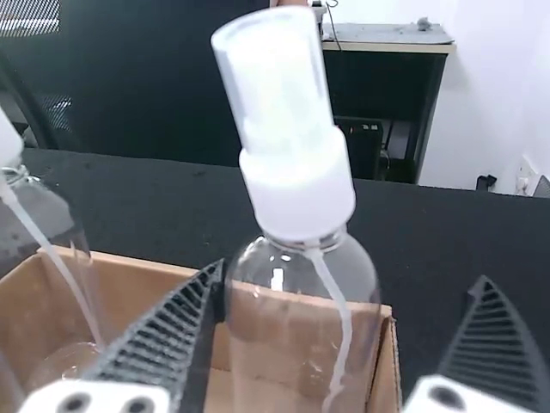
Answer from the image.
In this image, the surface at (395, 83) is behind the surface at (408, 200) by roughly 42 inches.
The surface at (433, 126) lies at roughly 54 inches from the camera.
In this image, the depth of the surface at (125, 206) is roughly 12 inches.
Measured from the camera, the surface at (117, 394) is 3 inches away.
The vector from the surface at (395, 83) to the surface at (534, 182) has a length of 22 inches.
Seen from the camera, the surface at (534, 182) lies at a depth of 41 inches.
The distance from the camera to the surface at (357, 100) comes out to 56 inches.
